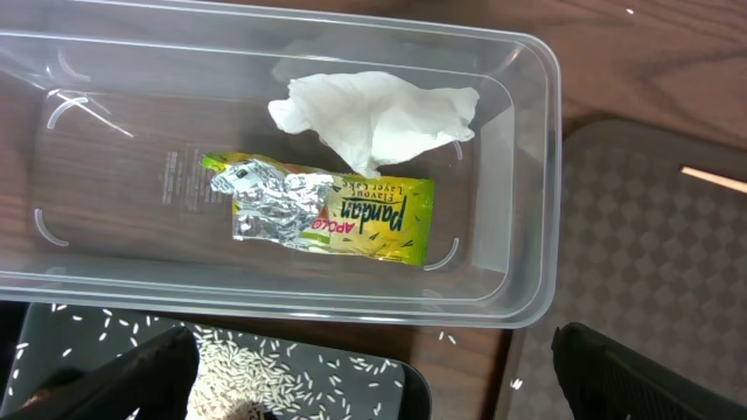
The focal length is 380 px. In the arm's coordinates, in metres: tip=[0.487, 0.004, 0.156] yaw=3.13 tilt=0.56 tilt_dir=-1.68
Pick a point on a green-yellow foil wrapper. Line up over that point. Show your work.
Green-yellow foil wrapper: at (371, 222)
Where the gripper would land: (363, 306)
Offset right in the image ≈ 0.007 m
Offset up in the image ≈ 0.042 m
Image right, in the arm's axes = (cos(yaw), sin(yaw)) = (cos(3.13), sin(3.13)) = (-1.000, 0.012)
Image up, in the arm's axes = (-sin(yaw), cos(yaw)) = (-0.012, -1.000)
Move = offset right × image right + offset up × image up = 0.007 × (-1.000, 0.012) + 0.042 × (-0.012, -1.000) = (-0.008, -0.042) m
New position = tip + move = (0.487, 0.004) + (-0.008, -0.042) = (0.479, -0.038) m
Distance to move = √((-0.008)² + (-0.042)²) = 0.043 m
Already lined up (within 0.02 m)? 0.043 ≥ 0.02, so no
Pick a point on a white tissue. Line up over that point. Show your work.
White tissue: at (382, 120)
Where the gripper would land: (363, 306)
Offset right in the image ≈ 0.009 m
Offset up in the image ≈ 0.094 m
Image right, in the arm's axes = (cos(yaw), sin(yaw)) = (cos(3.13), sin(3.13)) = (-1.000, 0.012)
Image up, in the arm's axes = (-sin(yaw), cos(yaw)) = (-0.012, -1.000)
Move = offset right × image right + offset up × image up = 0.009 × (-1.000, 0.012) + 0.094 × (-0.012, -1.000) = (-0.010, -0.094) m
New position = tip + move = (0.487, 0.004) + (-0.010, -0.094) = (0.477, -0.090) m
Distance to move = √((-0.010)² + (-0.094)²) = 0.095 m
Already lined up (within 0.02 m)? 0.095 ≥ 0.02, so no
